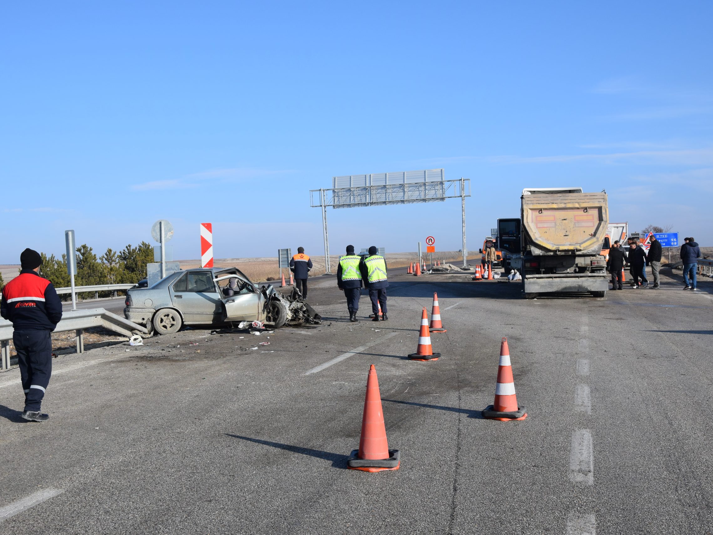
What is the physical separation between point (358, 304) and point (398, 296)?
5905 mm

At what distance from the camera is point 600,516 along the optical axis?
425cm

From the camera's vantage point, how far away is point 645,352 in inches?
432

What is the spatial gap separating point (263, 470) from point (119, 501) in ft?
3.53

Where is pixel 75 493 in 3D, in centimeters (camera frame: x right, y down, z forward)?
(-197, 158, 477)

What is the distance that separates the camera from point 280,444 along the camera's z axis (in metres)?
5.91

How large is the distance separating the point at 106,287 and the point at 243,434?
2248 centimetres

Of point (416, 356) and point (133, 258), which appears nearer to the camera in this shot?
point (416, 356)

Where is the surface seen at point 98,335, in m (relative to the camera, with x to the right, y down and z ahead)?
(-6.22, 1.65, 16.41)

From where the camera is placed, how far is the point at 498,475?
5005 millimetres

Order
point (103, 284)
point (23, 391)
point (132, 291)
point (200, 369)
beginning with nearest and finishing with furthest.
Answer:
point (23, 391) → point (200, 369) → point (132, 291) → point (103, 284)

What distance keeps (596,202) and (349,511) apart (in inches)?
754

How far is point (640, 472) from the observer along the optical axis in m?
5.05

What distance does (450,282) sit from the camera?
109 feet

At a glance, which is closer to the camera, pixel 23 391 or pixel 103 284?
pixel 23 391

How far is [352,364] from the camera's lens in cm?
1012

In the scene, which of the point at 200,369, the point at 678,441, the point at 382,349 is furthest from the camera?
the point at 382,349

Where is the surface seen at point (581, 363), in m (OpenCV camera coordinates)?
(3.30, 1.40, 10.00)

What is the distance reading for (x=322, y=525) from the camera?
13.5 feet

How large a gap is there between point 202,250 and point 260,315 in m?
3.60

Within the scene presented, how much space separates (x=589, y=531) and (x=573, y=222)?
18.6 metres

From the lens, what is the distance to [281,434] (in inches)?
246

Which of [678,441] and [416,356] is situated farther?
[416,356]
